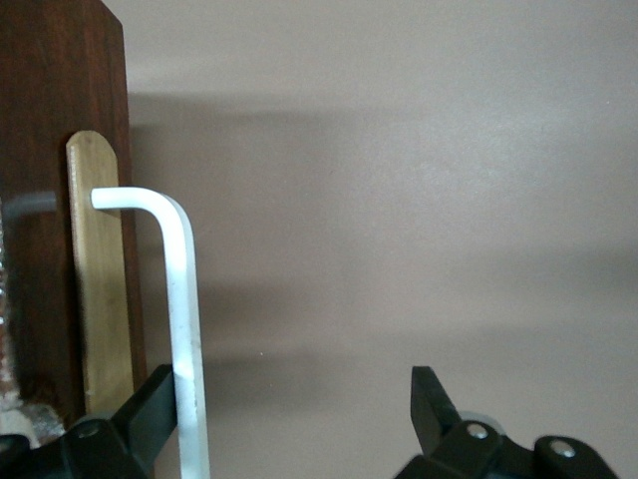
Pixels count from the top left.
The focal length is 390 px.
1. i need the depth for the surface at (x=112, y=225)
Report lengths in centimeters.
15.6 cm
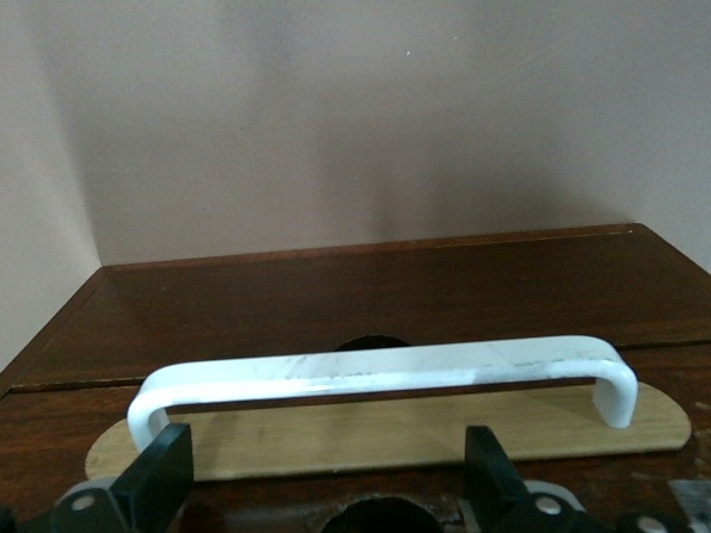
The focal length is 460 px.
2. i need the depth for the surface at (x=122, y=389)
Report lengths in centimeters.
19.3 cm
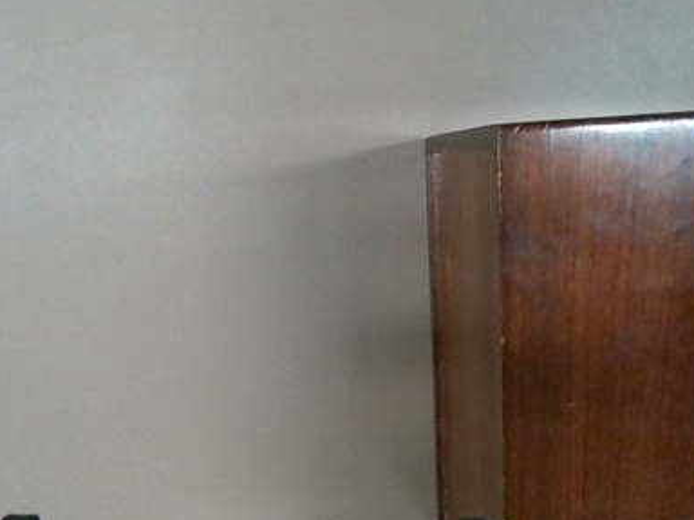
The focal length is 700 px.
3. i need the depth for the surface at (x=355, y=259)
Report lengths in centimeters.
58.7 cm
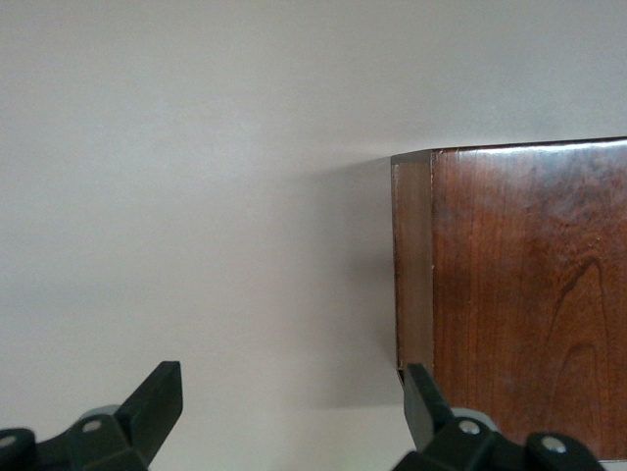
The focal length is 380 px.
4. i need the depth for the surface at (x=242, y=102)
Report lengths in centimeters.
55.4 cm
